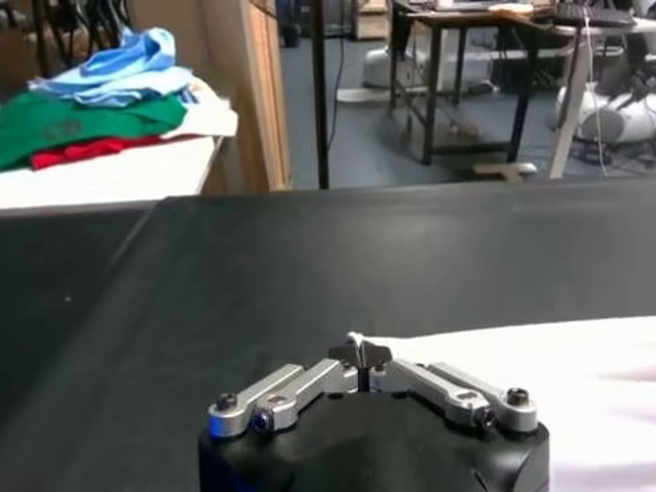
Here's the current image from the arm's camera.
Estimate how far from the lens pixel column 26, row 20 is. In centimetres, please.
344.0 centimetres
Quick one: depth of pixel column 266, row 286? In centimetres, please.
39.4 centimetres
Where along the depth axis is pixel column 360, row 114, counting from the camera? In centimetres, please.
326.4 centimetres
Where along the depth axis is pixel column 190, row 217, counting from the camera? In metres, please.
0.498 metres
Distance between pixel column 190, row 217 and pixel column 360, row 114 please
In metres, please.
2.949 metres
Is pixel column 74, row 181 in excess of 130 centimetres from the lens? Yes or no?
no
